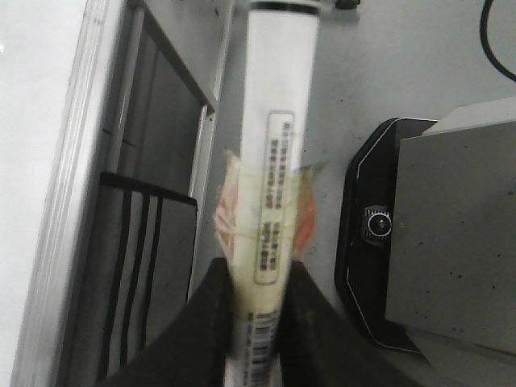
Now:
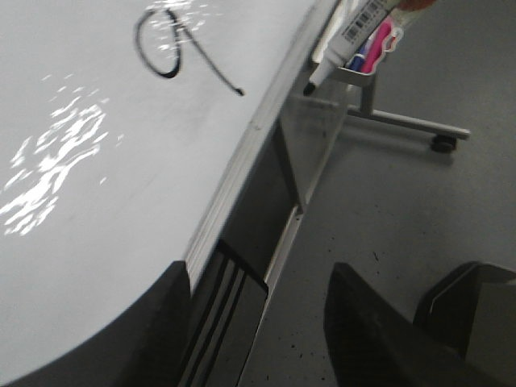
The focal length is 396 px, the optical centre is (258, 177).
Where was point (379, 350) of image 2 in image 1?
on the gripper
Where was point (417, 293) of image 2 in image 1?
[343, 160]
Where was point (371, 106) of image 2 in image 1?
out of view
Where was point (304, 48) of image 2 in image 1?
out of view
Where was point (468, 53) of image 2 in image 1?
out of view
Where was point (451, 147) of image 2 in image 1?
[355, 2]
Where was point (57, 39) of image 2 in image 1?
out of view
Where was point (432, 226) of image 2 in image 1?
[348, 91]
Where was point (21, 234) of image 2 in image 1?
out of view
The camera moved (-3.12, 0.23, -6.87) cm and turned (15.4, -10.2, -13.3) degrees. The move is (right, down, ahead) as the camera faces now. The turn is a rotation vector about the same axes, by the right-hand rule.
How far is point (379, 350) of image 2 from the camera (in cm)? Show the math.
Match in image 1: it moves with the camera, so can't triangulate
Depth by eye: about 7.3 cm
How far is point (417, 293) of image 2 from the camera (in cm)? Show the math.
Match in image 1: (343, 160)
Lens distortion: small
Corrected for the turn = (343, 160) rotated by (-15.4, 10.2, 13.3) degrees = (413, 300)
Parallax in y = 300 - 293 = 7 px, too small to triangulate
Depth by eye: about 102.2 cm
